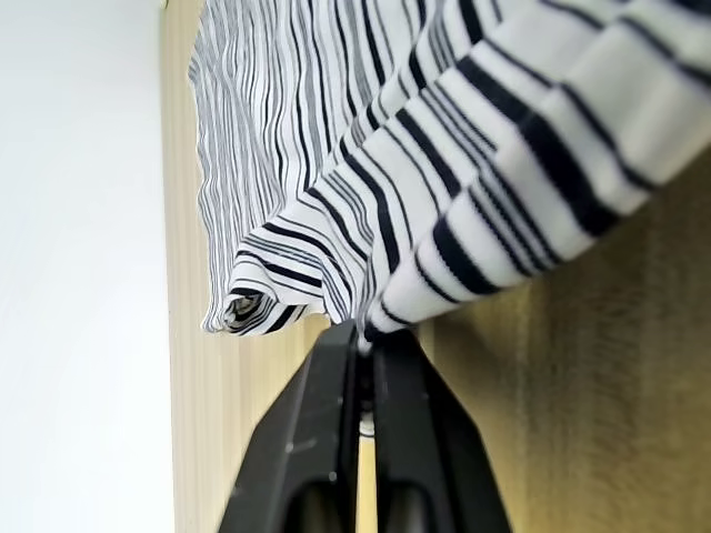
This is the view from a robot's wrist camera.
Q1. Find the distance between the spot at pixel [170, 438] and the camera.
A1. 23.6 inches

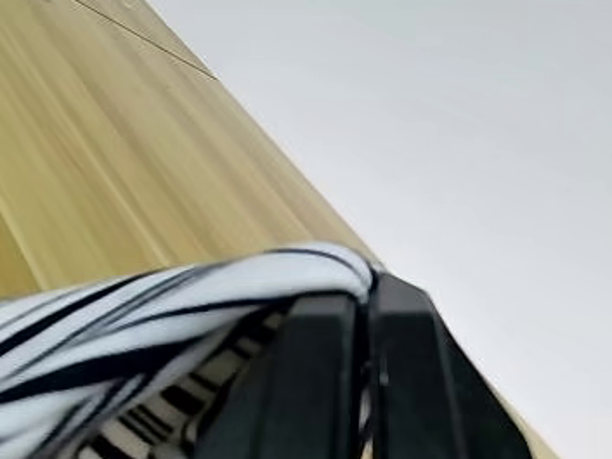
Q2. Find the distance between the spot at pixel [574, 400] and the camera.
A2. 21.4 inches

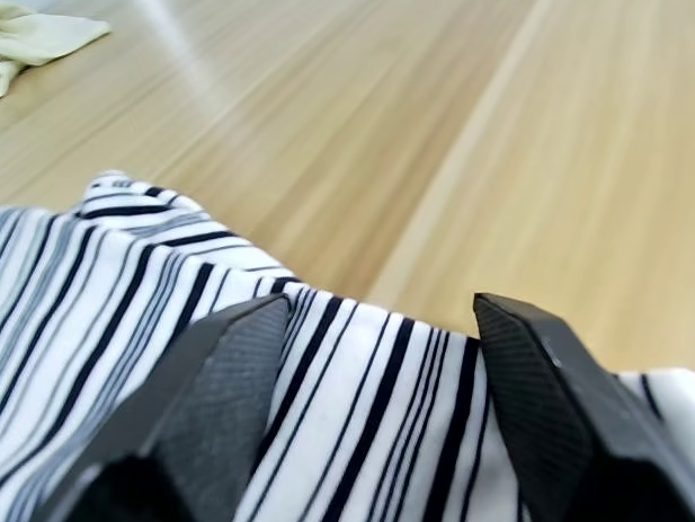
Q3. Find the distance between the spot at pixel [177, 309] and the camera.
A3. 4.6 inches

